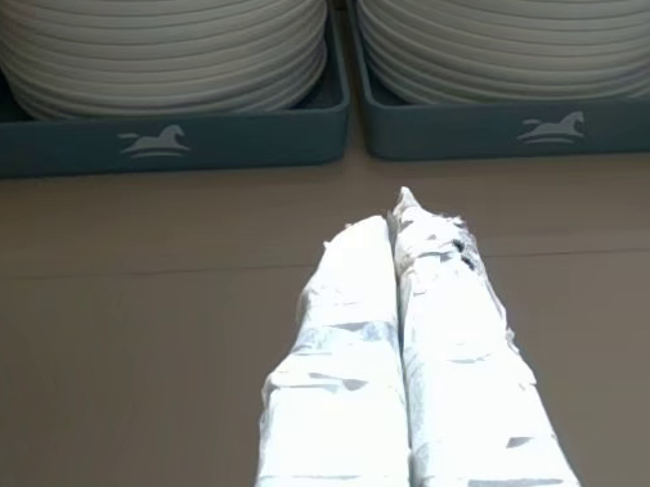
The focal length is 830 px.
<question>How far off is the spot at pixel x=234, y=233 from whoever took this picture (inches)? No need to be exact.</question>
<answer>around 20 inches</answer>
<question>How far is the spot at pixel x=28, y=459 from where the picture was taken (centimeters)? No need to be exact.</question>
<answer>around 60 centimeters</answer>
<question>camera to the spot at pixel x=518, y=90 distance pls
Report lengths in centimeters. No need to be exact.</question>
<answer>around 54 centimeters</answer>
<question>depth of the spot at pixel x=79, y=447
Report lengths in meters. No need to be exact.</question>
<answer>around 0.60 meters</answer>
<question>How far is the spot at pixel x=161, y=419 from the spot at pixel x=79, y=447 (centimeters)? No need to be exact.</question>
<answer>around 7 centimeters</answer>
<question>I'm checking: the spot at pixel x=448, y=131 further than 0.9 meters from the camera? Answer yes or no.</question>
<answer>no</answer>
